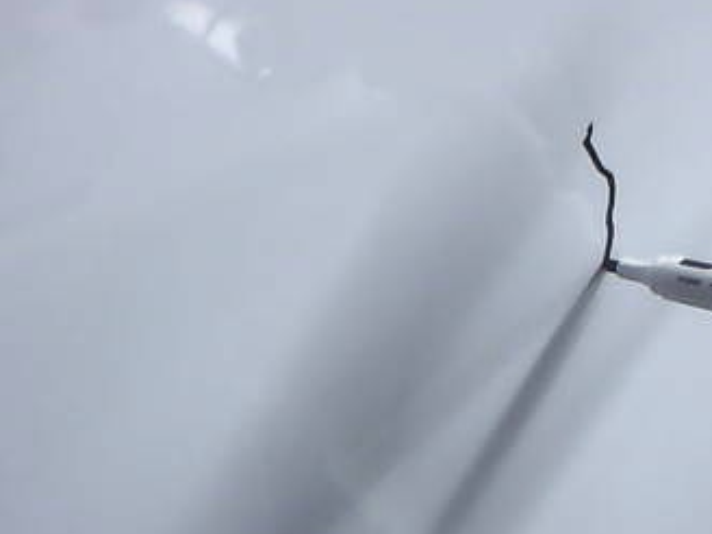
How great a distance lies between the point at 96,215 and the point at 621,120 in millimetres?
167

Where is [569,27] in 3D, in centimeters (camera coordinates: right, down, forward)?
(6.2, -6.9, 28.5)

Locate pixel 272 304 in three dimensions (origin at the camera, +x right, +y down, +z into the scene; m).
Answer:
(-0.023, 0.010, 0.272)

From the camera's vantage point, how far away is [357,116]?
261 mm

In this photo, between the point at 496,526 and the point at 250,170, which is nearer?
the point at 250,170

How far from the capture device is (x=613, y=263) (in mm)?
340

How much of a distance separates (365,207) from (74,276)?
79mm

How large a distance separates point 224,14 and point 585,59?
0.378 feet

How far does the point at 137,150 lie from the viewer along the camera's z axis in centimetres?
23.4

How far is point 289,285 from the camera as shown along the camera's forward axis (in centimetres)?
27.2

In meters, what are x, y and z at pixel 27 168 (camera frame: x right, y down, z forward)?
(-0.069, -0.021, 0.223)

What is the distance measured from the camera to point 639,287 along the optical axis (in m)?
0.355

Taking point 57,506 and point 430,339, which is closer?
point 57,506

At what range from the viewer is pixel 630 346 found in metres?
0.368

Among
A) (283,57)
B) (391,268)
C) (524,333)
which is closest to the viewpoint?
(283,57)

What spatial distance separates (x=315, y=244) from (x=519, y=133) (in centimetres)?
7.2

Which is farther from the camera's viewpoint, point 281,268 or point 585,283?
point 585,283

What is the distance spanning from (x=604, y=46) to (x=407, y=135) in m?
0.072

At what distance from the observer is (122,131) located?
0.230 meters

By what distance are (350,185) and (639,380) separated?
17.3cm

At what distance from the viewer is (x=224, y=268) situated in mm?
259

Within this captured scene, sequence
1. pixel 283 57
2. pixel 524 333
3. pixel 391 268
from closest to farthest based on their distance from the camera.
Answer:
1. pixel 283 57
2. pixel 391 268
3. pixel 524 333

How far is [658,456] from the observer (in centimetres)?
41.3
